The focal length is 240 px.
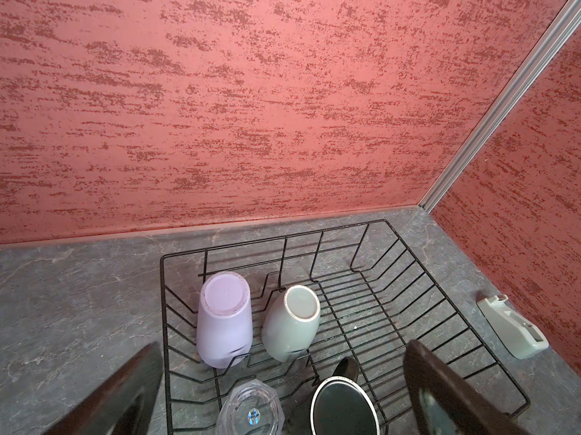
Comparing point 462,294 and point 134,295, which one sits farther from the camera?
point 462,294

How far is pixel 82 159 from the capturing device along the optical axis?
388 mm

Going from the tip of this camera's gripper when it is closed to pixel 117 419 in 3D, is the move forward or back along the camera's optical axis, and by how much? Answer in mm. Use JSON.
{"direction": "back", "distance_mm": 27}

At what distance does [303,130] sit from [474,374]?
518 millimetres

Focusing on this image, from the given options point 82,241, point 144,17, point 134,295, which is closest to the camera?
point 144,17

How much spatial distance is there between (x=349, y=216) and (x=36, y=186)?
679 mm

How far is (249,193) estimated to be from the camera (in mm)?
565

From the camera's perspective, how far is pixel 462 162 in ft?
2.47

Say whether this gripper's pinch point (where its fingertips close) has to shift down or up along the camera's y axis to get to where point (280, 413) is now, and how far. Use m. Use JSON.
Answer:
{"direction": "down", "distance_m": 0.150}

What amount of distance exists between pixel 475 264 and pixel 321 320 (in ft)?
1.92

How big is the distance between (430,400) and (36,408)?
457 mm

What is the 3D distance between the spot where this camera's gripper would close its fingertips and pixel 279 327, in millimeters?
264

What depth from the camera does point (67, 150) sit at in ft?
1.22

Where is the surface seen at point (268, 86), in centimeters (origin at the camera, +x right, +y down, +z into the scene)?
(-3.8, -20.8, 41.1)

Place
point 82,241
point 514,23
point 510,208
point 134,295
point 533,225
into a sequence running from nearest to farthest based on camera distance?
1. point 134,295
2. point 82,241
3. point 514,23
4. point 533,225
5. point 510,208

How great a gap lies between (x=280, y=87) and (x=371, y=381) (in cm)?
48.8

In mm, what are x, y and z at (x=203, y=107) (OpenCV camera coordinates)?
(-145, -170, 398)

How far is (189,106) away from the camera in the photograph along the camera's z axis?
0.39 m

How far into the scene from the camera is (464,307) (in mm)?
590

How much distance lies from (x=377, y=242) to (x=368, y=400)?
1.397 ft

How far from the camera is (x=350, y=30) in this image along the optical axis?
398 mm

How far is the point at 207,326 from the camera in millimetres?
292

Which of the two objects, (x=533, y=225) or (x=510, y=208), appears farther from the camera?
(x=510, y=208)

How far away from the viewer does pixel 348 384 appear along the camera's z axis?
0.967 feet

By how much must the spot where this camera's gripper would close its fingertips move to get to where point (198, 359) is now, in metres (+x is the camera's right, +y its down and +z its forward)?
(-0.142, 0.158, 0.284)

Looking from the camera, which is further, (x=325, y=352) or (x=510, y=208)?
(x=510, y=208)

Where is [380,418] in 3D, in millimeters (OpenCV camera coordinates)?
(139, 295, 389)
